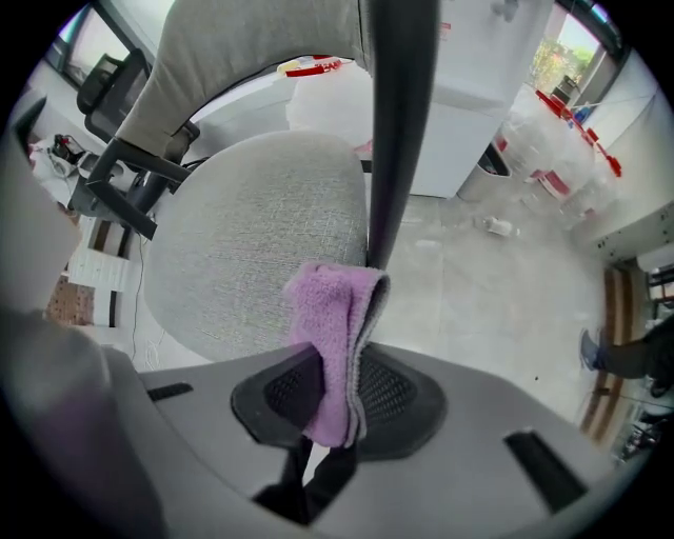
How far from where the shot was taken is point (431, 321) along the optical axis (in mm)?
510

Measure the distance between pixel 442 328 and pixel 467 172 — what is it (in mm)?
584

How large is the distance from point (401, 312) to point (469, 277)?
30.6 cm

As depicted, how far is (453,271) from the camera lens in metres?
0.537

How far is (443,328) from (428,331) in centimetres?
6.2

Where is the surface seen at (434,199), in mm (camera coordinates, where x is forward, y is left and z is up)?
(615, -413, 292)

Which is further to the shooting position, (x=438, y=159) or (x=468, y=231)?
(x=468, y=231)

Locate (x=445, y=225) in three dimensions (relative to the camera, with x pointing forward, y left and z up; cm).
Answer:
(58.1, -43.6, 16.5)

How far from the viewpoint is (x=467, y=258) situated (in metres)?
0.537

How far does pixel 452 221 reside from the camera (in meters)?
0.581

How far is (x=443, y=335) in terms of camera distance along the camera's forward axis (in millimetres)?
490

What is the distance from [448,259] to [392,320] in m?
0.321

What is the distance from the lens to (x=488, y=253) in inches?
20.55

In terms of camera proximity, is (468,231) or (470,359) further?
(468,231)

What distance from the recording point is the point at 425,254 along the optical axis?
0.571 meters

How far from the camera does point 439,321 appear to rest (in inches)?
19.87

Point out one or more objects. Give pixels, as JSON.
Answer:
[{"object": "cloth", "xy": [334, 348]}]

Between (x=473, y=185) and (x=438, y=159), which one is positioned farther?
(x=473, y=185)
